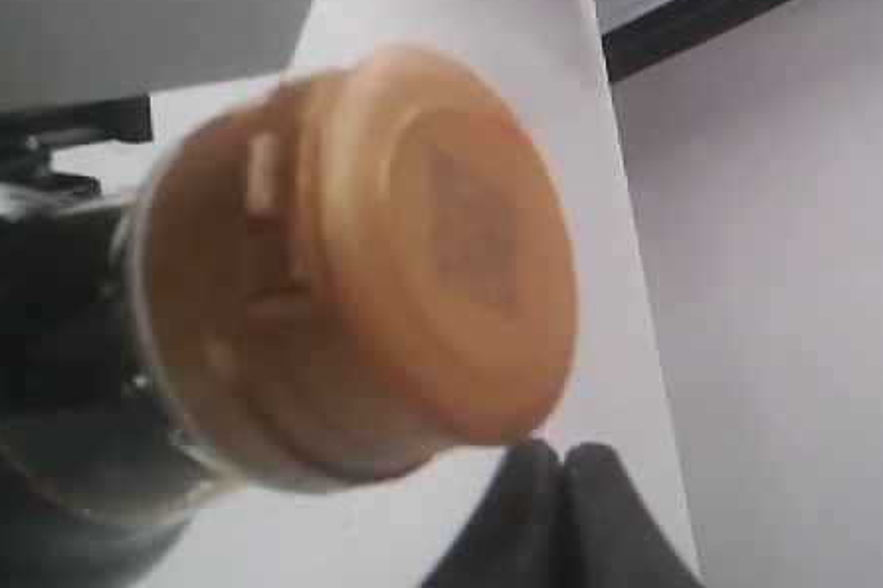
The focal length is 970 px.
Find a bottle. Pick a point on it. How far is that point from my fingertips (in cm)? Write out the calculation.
Where the fingertips would meet: pixel (556, 521), depth ≈ 12.0 cm
Bottle: pixel (329, 301), depth ≈ 8.0 cm
Forward = object depth - fingertip depth = 8.0 - 12.0 = -4.0 cm
Right of the fingertips ≈ -1.8 cm
Down from the fingertips ≈ -2.9 cm
Straight-line distance = sqrt(forward^2 + right^2 + down^2) = sqrt((-4.0)^2 + (-1.8)^2 + (-2.9)^2) = 5.3 cm
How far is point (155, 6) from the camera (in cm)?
12.3
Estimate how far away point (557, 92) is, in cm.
77.4
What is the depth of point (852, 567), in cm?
108.4
